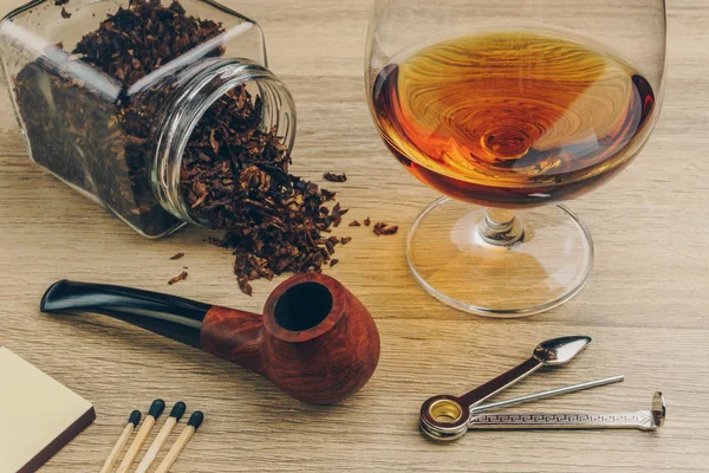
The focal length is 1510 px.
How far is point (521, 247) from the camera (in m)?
0.596
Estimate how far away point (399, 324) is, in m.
0.569
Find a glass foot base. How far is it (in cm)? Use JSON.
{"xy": [499, 266], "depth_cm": 58.9}
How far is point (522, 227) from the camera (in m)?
0.605
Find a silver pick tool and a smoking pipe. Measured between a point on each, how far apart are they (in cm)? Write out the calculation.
Silver pick tool: at (546, 354), depth ≈ 54.9 cm
Smoking pipe: at (265, 344), depth ≈ 52.2 cm
Offset in the image plane ≈ 10.1 cm
Depth offset = 54.9 - 52.2 = 2.7 cm
Distance = sqrt(offset in the image plane^2 + depth offset^2) = sqrt(10.1^2 + 2.7^2) = 10.5 cm
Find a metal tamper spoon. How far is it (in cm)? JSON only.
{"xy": [462, 407], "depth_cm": 53.0}
